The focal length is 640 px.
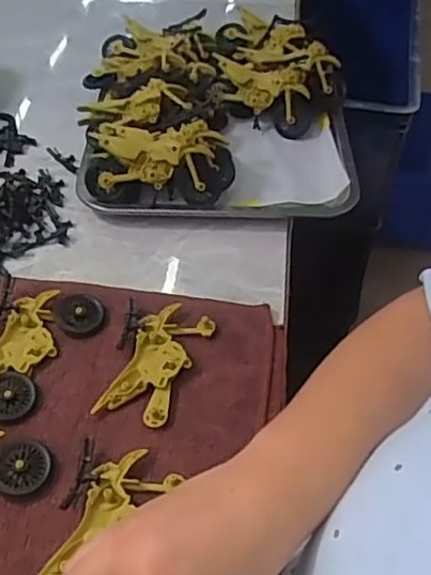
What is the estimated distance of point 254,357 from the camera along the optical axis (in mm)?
472

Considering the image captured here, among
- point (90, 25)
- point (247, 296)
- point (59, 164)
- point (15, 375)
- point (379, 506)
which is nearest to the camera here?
point (379, 506)

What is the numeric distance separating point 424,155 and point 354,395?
1.59 metres

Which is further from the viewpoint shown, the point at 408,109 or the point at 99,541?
the point at 408,109

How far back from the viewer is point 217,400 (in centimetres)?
44.8

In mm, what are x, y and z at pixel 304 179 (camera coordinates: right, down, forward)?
(87, -107, 631)

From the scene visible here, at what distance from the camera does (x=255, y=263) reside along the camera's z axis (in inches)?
21.87

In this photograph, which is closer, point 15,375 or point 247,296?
point 15,375

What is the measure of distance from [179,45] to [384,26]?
20.24 inches

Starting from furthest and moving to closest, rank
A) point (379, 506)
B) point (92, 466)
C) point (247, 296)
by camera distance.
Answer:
point (247, 296)
point (92, 466)
point (379, 506)

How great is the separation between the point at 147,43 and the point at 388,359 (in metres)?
0.51

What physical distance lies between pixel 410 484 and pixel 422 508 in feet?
0.06

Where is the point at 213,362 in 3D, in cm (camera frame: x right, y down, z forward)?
(-0.2, 5.6, 46.8)

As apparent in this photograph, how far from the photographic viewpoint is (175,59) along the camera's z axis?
69.3 centimetres

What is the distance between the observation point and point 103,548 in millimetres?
301

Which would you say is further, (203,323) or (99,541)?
(203,323)

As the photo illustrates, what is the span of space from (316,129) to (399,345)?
0.34m

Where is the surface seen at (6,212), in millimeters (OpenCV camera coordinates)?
(-187, -68, 570)

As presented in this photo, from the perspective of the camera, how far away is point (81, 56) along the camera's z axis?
2.613 feet

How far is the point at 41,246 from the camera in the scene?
1.839 feet

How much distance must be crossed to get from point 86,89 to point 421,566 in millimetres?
609

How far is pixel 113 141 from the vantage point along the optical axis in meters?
0.55

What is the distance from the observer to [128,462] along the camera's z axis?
404mm
